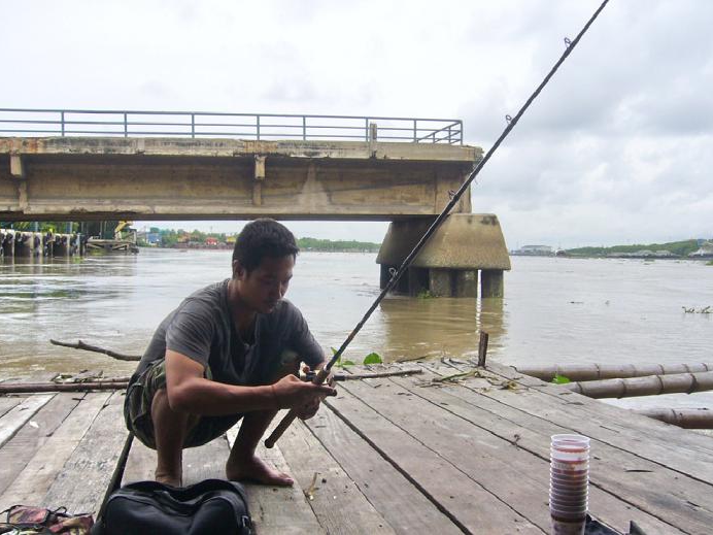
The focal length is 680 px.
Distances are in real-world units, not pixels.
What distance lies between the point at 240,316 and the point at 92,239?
74887 millimetres

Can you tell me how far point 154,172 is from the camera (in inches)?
647

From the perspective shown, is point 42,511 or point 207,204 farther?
point 207,204

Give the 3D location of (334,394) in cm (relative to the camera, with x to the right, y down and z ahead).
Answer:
(-8, 43, 232)

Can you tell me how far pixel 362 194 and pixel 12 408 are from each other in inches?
566

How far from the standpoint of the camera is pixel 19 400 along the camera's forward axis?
4.00m

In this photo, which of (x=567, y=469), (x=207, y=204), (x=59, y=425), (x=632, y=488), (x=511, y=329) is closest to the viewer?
(x=567, y=469)

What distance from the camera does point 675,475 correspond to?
8.81 ft

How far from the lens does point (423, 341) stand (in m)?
10.4

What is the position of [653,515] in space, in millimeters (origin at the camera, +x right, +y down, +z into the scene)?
(1002, 837, 2293)

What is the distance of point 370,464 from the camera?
2.88 m

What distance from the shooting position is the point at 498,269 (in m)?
18.7

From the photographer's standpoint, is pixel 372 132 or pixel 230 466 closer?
pixel 230 466

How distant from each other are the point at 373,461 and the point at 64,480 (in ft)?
4.04

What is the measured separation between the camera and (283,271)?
2297 mm

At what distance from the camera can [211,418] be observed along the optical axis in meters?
2.46

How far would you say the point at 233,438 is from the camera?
331 cm

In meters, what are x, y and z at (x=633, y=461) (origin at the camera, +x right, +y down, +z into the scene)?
(1.17, 0.82, 2.88)

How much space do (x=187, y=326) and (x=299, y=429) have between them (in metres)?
1.43

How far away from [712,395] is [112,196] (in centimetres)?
1382

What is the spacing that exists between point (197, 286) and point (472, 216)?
931cm

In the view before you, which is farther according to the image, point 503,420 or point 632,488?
point 503,420

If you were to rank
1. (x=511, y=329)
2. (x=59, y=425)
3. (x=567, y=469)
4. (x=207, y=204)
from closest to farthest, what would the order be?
(x=567, y=469) → (x=59, y=425) → (x=511, y=329) → (x=207, y=204)
